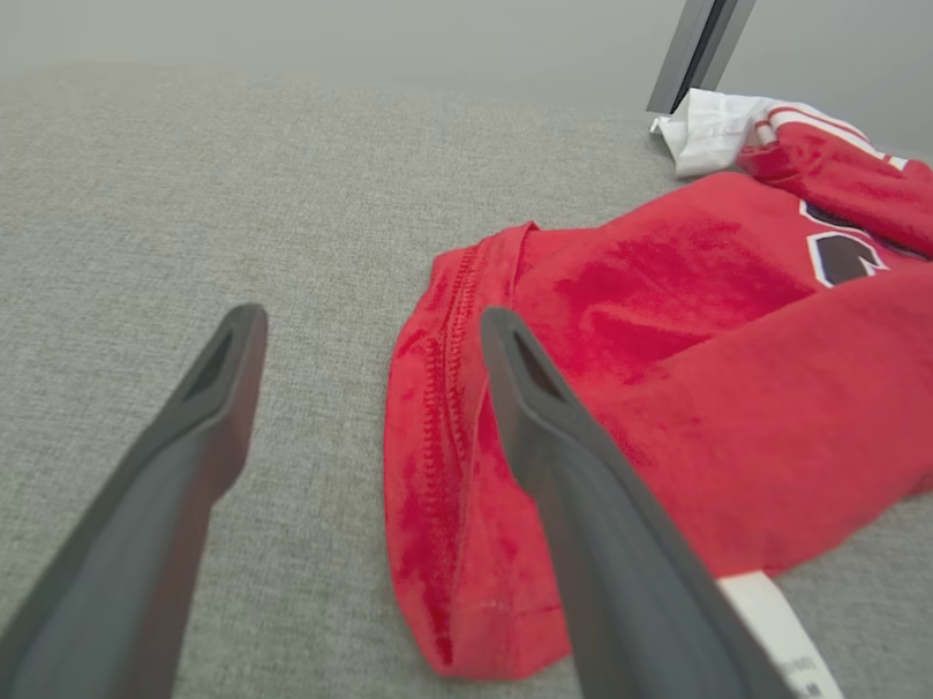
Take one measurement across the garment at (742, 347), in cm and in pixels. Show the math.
Physical span ≈ 11.9 cm
Edges: (674, 193), (832, 547)
Apparent span = √((832 − 674)² + (547 − 193)²) = 388 px
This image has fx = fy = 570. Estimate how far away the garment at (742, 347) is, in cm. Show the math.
Depth = focal length × physical span ÷ apparent span = 570 × 11.9 ÷ 388 = 17.5 cm
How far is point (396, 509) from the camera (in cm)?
14.2
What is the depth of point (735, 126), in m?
0.271
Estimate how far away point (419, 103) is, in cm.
36.3
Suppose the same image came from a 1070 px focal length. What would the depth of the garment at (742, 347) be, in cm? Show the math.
Depth = focal length × physical span ÷ apparent span = 1070 × 11.9 ÷ 388 = 32.8 cm
